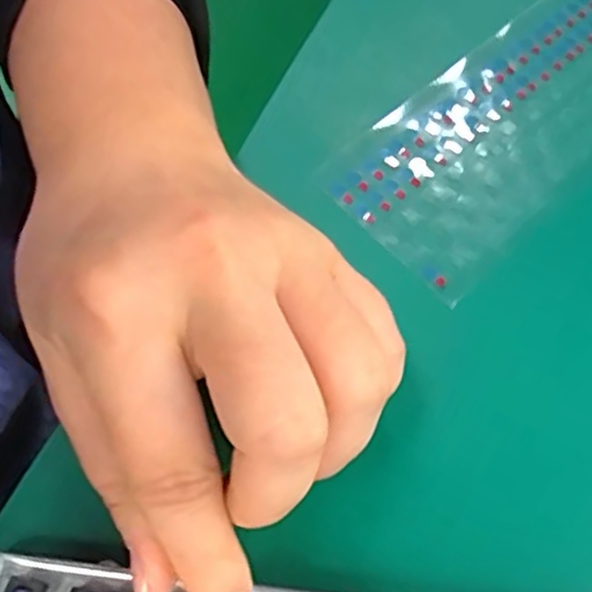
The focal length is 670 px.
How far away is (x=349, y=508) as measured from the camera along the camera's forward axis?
0.177 metres

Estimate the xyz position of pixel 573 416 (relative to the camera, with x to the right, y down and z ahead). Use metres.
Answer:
(0.080, 0.034, 0.180)

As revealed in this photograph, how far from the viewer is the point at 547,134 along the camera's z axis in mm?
221

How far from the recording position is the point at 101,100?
0.638ft

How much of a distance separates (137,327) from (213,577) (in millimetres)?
57

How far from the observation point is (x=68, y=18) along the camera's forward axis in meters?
0.211

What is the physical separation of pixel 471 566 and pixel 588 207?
117 mm

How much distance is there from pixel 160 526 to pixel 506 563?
8.9 cm

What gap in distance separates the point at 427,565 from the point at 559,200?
12.2cm

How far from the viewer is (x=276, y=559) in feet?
0.554

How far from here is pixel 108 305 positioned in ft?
0.447

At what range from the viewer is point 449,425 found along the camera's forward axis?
0.604 ft

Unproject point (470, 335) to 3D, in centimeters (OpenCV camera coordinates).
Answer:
(5.3, 1.2, 19.5)

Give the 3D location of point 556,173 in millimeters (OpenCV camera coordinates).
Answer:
(86, -40, 215)

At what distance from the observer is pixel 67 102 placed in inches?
7.61

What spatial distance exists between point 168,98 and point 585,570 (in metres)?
0.172

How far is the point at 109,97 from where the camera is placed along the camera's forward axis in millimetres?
196
